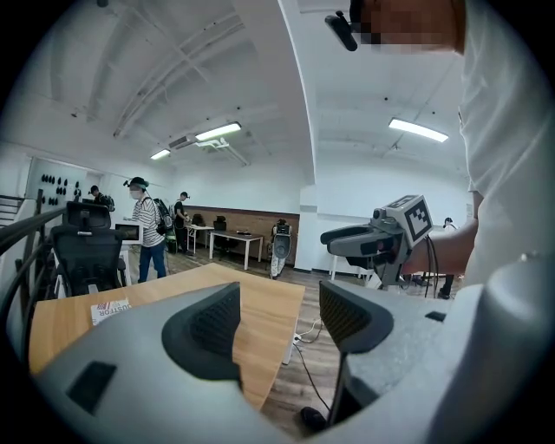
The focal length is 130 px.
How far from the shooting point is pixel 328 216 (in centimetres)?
311.6

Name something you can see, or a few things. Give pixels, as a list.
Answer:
- office chair (88,251)

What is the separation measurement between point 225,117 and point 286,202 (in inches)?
101.45

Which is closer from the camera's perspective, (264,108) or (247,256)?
(264,108)

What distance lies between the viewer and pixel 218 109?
2174 mm

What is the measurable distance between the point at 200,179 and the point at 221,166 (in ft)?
3.34

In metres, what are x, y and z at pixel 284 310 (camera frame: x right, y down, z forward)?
(0.026, 0.428, 0.551)

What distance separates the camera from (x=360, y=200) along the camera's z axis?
290.6 centimetres

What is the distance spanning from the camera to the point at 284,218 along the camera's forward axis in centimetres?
351.2

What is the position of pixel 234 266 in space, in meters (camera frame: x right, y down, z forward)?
(-1.076, 1.119, 2.955)

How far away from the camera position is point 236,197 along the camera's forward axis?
152.43 inches

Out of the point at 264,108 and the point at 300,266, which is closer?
the point at 264,108

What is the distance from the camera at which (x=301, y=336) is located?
3.626ft

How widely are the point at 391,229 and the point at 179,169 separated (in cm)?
674.5

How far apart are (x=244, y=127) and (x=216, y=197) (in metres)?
2.37

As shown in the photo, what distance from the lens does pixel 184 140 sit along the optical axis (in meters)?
2.39

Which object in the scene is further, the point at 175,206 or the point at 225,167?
the point at 225,167

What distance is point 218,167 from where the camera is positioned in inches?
160.33
